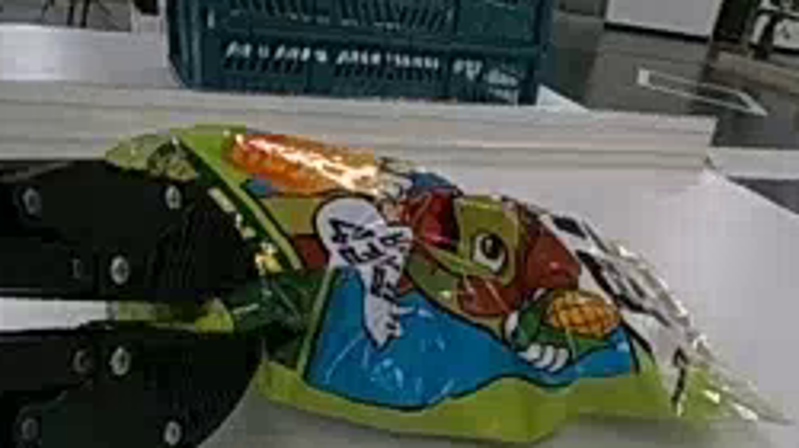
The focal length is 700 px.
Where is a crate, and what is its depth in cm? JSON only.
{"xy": [305, 24], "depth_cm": 51.3}
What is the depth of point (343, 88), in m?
0.544
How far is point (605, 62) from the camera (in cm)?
715.8
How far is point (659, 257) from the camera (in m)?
0.418
